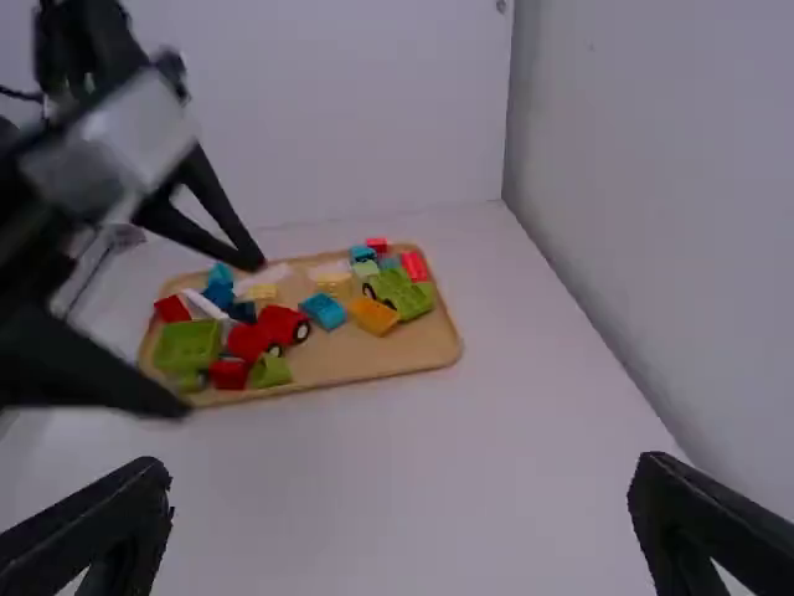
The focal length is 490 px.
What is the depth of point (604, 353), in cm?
56.0
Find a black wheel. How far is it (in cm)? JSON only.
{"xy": [302, 332], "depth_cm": 59.0}
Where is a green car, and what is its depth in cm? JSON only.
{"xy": [392, 288], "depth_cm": 63.4}
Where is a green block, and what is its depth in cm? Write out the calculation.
Pixel: (189, 344)
Endpoints: (154, 352), (221, 346)
Apparent size = √((221 - 154)² + (352 - 346)²) = 67 px
Real size ≈ 7.2 cm
Depth = focal length · real size / apparent size = 490 · 7.2 / 67 = 52.7 cm
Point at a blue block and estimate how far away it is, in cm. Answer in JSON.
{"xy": [320, 307], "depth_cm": 61.4}
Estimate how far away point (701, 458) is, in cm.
46.3
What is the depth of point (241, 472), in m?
0.456
